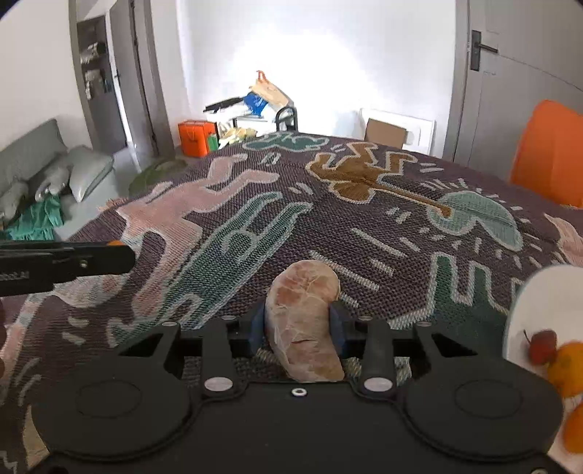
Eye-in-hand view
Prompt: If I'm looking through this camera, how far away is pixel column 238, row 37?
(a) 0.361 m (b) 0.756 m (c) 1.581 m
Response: (c) 1.581 m

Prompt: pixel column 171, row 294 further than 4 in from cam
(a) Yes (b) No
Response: (a) Yes

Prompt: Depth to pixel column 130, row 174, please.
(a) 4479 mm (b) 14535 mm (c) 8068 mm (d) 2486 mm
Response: (d) 2486 mm

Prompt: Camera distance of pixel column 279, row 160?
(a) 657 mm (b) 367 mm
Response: (b) 367 mm

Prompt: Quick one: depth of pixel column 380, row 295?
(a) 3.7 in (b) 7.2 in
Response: (b) 7.2 in

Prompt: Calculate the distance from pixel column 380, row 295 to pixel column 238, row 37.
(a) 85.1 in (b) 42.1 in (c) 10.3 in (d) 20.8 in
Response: (a) 85.1 in

